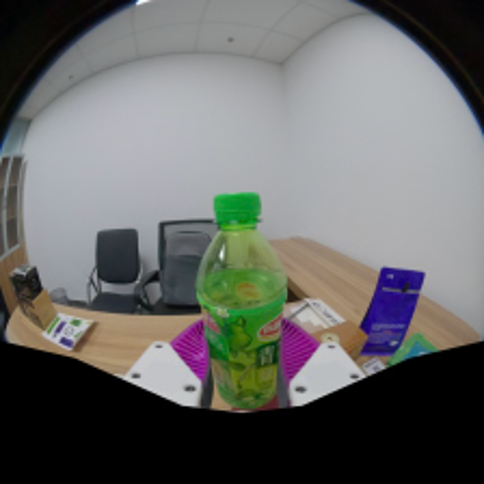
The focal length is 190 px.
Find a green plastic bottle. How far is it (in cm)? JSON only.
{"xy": [240, 292], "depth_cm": 8.9}
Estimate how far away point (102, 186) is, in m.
1.179
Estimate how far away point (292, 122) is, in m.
1.330
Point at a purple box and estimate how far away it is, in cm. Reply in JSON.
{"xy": [394, 307], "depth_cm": 25.3}
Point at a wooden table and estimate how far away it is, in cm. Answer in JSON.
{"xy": [325, 271], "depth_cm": 74.5}
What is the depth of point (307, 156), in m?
1.234
